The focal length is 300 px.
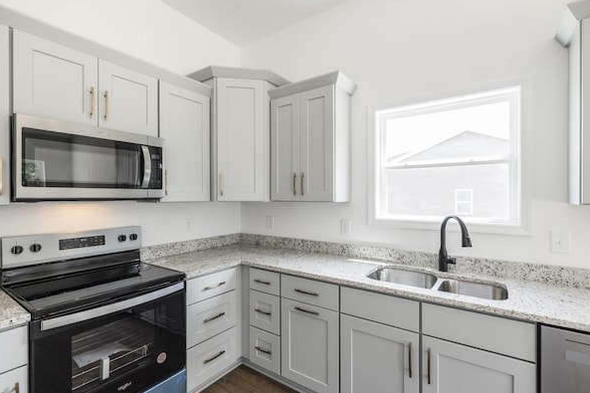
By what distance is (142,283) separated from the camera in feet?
5.38

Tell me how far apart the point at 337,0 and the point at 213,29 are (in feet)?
3.93

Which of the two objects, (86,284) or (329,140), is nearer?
(86,284)

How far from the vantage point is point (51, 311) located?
1.29m

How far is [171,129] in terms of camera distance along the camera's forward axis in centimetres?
214

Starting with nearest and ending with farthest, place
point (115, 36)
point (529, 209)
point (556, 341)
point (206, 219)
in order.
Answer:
point (556, 341) → point (529, 209) → point (115, 36) → point (206, 219)

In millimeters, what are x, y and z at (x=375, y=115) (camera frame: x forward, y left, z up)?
(2323, -629, 628)

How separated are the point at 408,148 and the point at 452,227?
0.66 metres

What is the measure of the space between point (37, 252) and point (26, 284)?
17 cm

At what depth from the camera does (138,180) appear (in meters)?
1.87

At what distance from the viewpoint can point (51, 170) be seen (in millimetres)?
1516

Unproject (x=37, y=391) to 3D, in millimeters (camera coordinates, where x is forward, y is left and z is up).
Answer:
(1252, 1078, -816)

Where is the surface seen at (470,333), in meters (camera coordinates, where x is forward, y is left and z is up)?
(1.41, -0.84, -0.66)

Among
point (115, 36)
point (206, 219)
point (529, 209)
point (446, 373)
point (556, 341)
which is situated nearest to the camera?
point (556, 341)

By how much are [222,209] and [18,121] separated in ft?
5.61

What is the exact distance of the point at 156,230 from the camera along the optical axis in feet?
7.76

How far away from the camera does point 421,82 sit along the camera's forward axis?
213 centimetres

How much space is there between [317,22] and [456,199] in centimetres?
191

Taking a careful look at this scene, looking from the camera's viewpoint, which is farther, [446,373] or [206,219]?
[206,219]

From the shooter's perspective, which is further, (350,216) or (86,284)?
(350,216)

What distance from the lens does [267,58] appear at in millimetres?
3006

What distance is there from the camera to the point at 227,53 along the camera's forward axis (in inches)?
121

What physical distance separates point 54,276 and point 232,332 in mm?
1201
